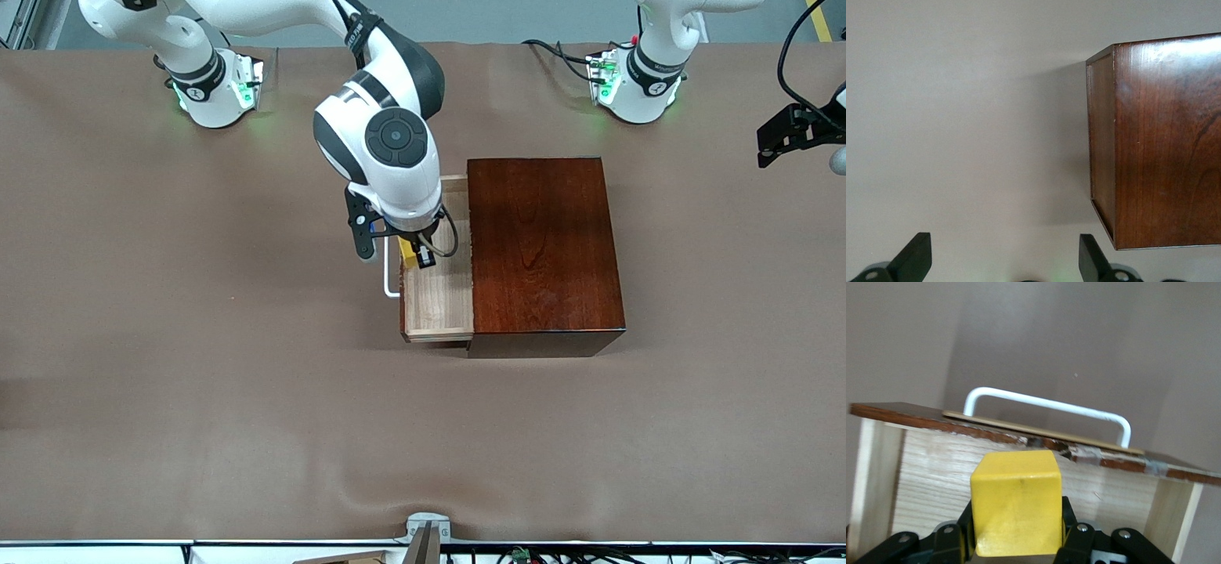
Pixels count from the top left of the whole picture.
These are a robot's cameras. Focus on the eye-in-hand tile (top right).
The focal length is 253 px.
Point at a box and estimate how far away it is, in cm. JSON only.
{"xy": [1161, 136], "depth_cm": 39.3}
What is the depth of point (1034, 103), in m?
0.599
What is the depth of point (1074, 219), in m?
0.660
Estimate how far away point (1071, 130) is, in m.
0.608
